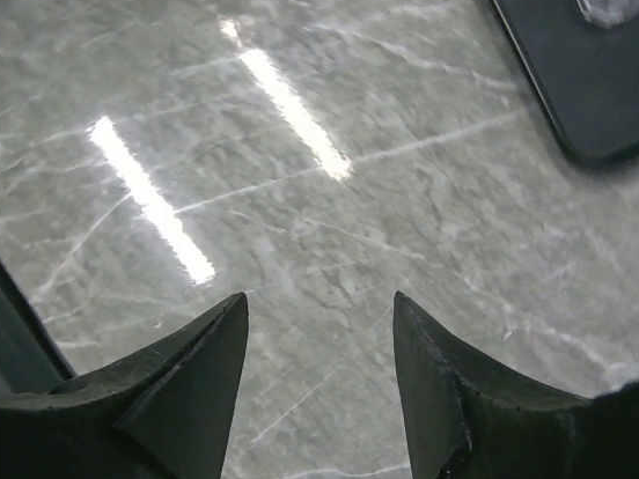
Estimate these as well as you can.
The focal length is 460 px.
distance from camera to the spot at (409, 17) - 352 mm
the spot at (592, 178) range from camera - 331 mm
measured distance the spot at (61, 324) to the spot at (592, 178) - 418 mm
